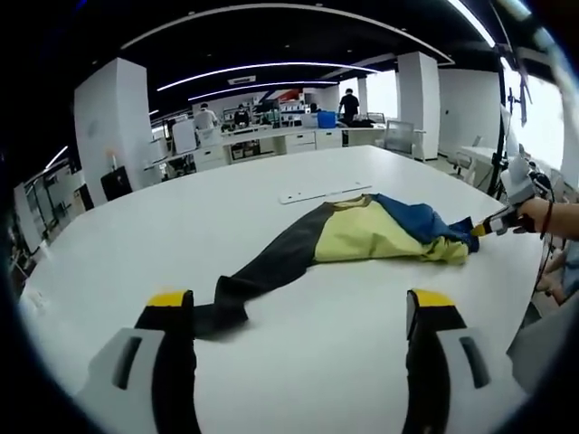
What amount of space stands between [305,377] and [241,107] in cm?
640.6

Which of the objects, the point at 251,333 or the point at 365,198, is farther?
the point at 365,198

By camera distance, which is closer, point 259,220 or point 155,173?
point 259,220

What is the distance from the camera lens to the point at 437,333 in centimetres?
5.3

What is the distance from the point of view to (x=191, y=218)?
0.513 m

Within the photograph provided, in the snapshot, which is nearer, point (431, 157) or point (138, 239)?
point (138, 239)

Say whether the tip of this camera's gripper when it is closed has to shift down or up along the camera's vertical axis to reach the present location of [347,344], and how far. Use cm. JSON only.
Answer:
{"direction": "down", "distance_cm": 10.7}

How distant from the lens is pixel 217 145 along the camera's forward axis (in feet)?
6.688

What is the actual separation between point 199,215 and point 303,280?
0.399m

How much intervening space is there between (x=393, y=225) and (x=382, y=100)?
18.439ft

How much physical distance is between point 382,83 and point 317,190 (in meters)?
5.582

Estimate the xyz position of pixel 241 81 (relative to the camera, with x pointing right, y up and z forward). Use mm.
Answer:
(-1767, 4072, 4715)

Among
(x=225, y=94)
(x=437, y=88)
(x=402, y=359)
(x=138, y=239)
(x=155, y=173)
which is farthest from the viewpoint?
(x=225, y=94)

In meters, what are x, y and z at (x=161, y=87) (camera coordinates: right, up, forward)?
(-3.520, 3.245, 3.141)

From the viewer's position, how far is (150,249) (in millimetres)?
385

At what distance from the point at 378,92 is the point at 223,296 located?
6047mm

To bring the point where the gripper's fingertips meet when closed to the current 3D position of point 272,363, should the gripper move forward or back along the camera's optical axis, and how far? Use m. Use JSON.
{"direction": "forward", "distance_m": 0.047}

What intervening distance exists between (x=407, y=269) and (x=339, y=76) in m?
7.098

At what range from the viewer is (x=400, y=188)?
555 mm

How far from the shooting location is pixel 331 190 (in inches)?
22.97

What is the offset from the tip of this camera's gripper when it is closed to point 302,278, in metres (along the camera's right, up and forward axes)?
(0.010, -0.053, 0.166)

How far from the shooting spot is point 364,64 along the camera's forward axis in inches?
158.19

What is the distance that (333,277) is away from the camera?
0.287 m

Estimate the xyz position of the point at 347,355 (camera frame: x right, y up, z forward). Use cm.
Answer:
(5.8, -16.6, 17.1)

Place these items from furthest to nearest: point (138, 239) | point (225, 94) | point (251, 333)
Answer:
point (225, 94) → point (138, 239) → point (251, 333)

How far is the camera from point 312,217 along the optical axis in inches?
17.34

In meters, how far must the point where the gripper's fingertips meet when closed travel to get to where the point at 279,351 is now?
0.133
